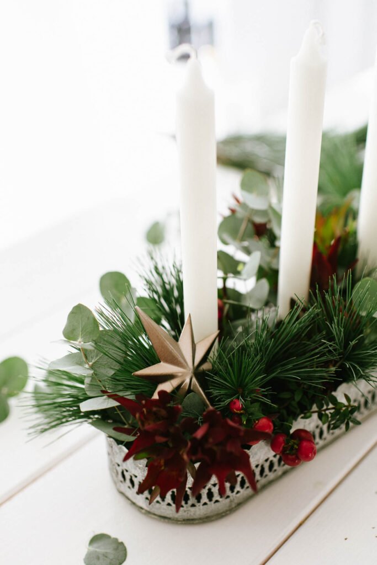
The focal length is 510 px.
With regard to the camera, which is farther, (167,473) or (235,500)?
(235,500)

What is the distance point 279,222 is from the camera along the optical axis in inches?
17.1

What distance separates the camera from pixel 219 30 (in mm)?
2201

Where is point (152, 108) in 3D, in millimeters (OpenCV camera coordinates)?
(-137, -664, 1938)

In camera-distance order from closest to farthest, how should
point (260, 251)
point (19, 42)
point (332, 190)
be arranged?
point (260, 251) → point (332, 190) → point (19, 42)

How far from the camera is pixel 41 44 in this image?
1512mm

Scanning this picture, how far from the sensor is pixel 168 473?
0.29 metres

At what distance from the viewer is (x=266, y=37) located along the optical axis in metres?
2.38

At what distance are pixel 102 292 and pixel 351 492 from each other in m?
0.23

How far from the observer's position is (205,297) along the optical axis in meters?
0.33

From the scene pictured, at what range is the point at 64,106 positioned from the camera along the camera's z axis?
1.64 metres

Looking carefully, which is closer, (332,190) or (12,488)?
(12,488)

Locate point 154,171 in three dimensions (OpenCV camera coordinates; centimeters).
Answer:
(-8, -26, 117)

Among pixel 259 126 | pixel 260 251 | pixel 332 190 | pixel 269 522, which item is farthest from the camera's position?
pixel 259 126

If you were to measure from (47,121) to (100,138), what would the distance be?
21cm

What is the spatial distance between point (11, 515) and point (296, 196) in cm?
30

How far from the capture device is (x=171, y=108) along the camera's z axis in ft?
5.93

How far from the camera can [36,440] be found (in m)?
0.42

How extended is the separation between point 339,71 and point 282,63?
0.30m

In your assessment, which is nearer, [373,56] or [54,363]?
[54,363]

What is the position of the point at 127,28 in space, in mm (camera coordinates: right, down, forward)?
(-216, -904, 1811)

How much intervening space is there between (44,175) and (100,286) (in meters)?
1.23

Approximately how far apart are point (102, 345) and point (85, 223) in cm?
42
